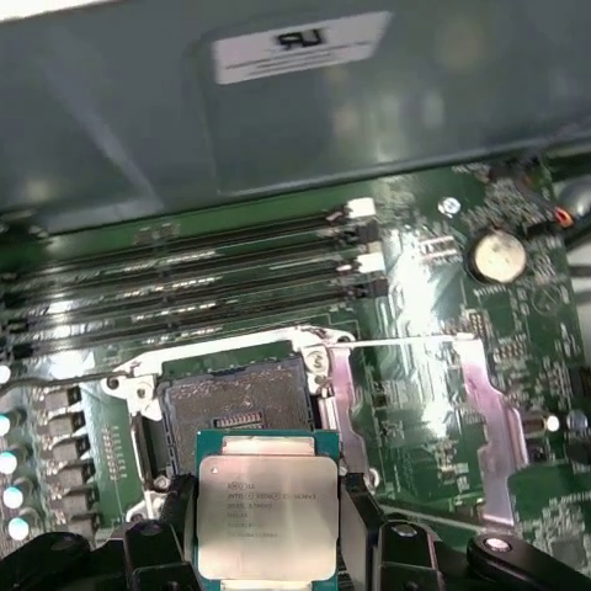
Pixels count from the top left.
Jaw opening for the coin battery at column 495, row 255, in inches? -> Roughly 0.9 in.
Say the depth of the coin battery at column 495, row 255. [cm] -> Roughly 19.1 cm.
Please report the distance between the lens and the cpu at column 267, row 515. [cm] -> Roughly 15.0 cm.
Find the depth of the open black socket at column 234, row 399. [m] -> Roughly 0.194 m.
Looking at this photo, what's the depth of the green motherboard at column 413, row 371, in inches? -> Roughly 7.7 in.
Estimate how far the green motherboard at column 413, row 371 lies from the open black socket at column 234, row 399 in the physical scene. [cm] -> Roughly 7.3 cm.
